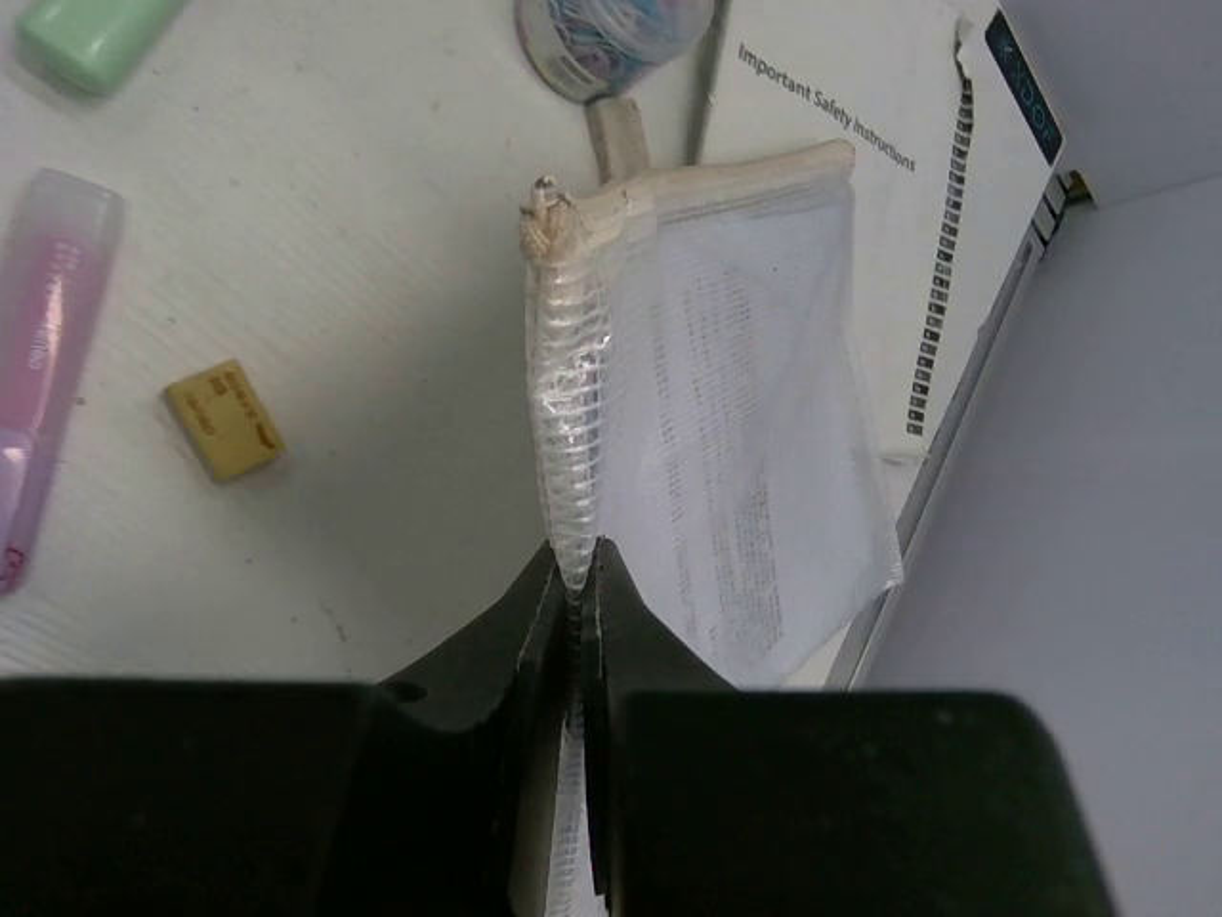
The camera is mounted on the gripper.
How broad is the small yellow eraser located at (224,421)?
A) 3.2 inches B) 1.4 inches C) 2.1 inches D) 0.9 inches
D
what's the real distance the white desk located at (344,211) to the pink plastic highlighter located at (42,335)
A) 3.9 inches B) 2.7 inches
A
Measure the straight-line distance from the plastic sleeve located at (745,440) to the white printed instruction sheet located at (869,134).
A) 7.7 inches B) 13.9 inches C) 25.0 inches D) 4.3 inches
A
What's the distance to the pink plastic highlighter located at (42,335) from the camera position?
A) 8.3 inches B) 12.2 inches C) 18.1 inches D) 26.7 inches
A
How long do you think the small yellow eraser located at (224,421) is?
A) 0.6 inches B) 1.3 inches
B
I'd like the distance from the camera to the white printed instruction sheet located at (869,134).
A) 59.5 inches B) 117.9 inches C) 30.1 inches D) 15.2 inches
D
